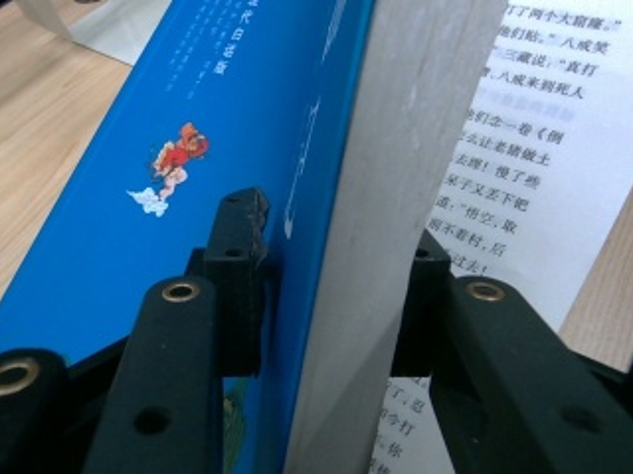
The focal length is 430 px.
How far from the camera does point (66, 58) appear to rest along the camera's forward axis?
339 millimetres

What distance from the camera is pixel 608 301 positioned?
0.620 ft

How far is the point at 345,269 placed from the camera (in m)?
0.067

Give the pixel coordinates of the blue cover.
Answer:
(188, 149)

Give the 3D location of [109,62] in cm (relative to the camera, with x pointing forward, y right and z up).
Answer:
(32.8, -16.5, 14.0)

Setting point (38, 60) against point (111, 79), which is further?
point (38, 60)

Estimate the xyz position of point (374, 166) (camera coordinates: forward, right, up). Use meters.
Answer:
(0.065, 0.009, 0.010)

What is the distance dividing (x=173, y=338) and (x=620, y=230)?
0.216 m

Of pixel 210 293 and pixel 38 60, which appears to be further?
pixel 38 60

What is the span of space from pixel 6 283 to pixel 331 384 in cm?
22.4

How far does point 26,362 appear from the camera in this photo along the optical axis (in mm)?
59

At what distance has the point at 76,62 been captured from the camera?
334 mm

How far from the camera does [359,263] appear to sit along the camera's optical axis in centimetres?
6.8

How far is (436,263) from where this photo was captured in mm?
80

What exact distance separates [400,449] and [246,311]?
0.114m

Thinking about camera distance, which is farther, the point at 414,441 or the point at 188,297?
the point at 414,441

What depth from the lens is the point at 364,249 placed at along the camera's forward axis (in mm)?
68
